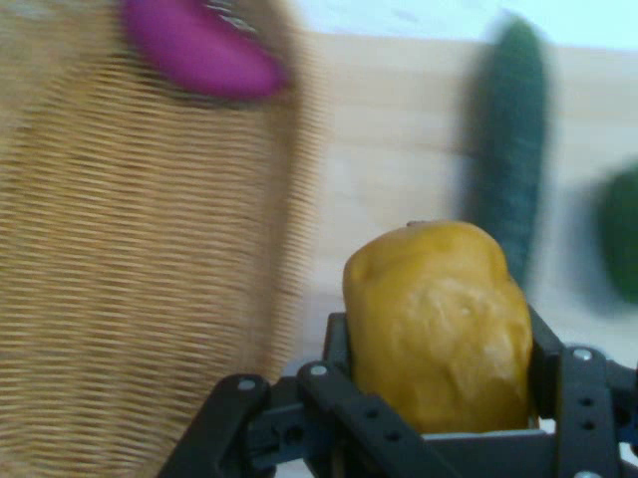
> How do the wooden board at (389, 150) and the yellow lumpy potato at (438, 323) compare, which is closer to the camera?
The yellow lumpy potato
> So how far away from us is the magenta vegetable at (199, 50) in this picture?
34 cm
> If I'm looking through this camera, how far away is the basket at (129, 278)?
36 cm
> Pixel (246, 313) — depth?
34 cm
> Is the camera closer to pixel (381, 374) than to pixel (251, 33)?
Yes
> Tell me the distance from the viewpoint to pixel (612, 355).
32 cm
